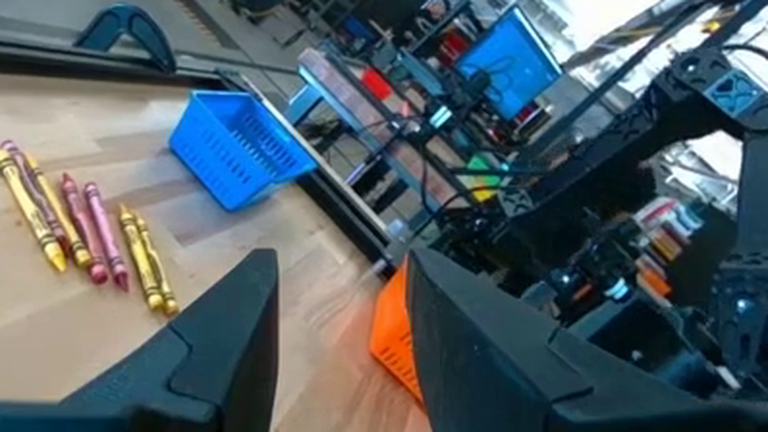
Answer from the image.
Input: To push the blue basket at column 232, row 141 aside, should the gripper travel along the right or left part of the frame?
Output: left
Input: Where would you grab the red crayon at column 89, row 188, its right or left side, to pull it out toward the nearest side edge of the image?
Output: left
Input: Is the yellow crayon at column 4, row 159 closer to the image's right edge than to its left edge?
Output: no
